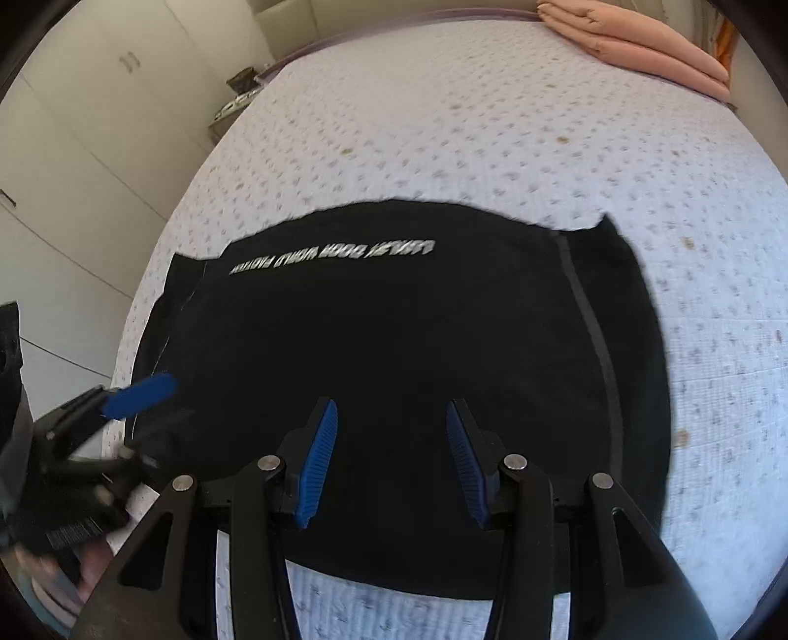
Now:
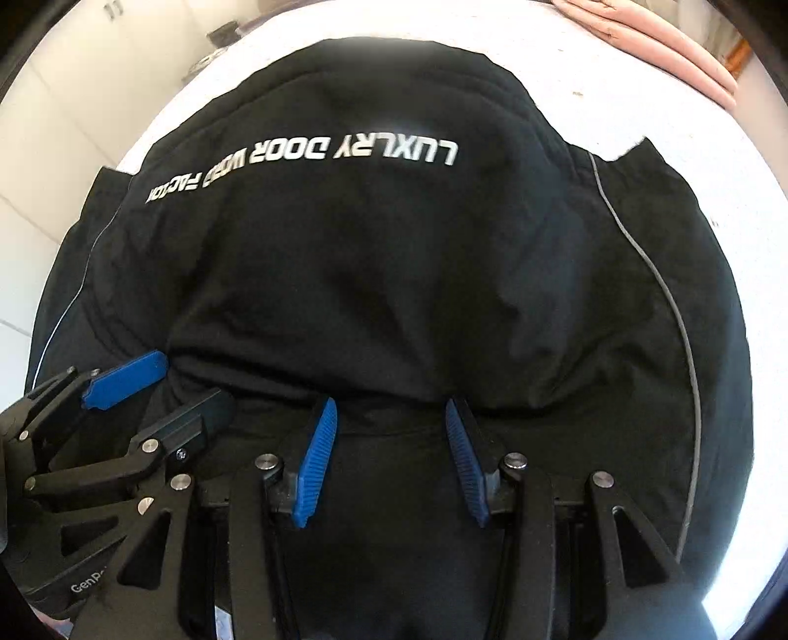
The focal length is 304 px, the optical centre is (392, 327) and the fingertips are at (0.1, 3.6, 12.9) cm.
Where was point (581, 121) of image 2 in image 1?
[563, 173]
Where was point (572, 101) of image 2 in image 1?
[557, 148]
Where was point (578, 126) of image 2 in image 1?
[559, 181]
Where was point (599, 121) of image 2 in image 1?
[580, 169]
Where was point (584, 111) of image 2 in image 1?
[567, 159]
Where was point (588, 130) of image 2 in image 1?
[568, 182]
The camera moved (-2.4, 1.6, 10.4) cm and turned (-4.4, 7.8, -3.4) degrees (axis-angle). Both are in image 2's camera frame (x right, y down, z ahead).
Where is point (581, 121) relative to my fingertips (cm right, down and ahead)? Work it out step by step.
Same point in image 1: (563, 173)
Lens distortion: too large to triangulate
Estimated depth ≈ 14.9 cm
Right of the camera ≈ 13.7 cm
Down from the camera ≈ -14.9 cm
Offset = (right, down, depth) - fingertips = (13.7, -14.9, 14.9) - (0.1, 3.6, 12.9) = (13.6, -18.5, 2.0) cm
Between the fingers? no
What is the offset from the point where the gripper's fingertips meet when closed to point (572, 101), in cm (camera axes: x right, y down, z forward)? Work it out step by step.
Same point in image 1: (557, 148)
Lens distortion: too large to triangulate
Estimated depth ≈ 16.0 cm
Right of the camera ≈ 14.5 cm
Down from the camera ≈ -18.3 cm
Offset = (right, down, depth) - fingertips = (14.5, -18.3, 16.0) - (0.1, 3.6, 12.9) = (14.4, -21.9, 3.1) cm
Between the fingers? no
